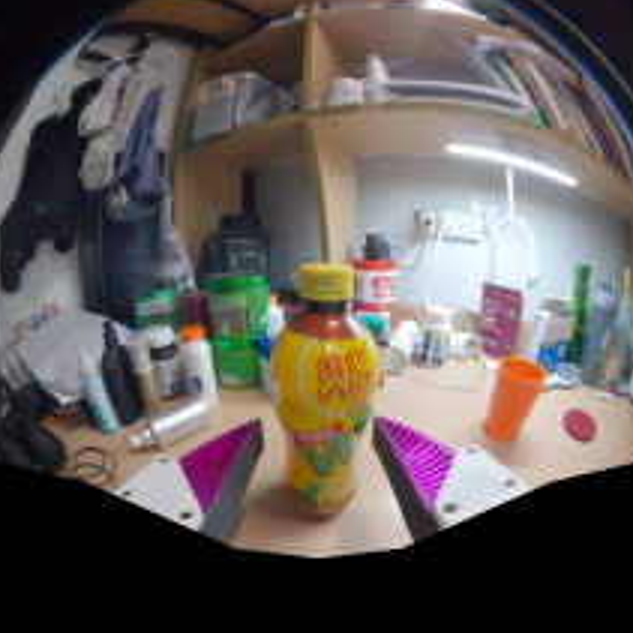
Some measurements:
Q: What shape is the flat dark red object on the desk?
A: A round disc
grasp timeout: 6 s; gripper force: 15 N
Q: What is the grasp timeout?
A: 6 s
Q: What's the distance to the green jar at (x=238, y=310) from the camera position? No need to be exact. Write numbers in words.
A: fourteen inches
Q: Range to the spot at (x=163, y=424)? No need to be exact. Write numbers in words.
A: ten inches
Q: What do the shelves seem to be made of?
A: The shelves seem to be made of wood.
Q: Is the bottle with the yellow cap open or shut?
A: Shut
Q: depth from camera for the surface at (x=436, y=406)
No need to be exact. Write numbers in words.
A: fourteen inches
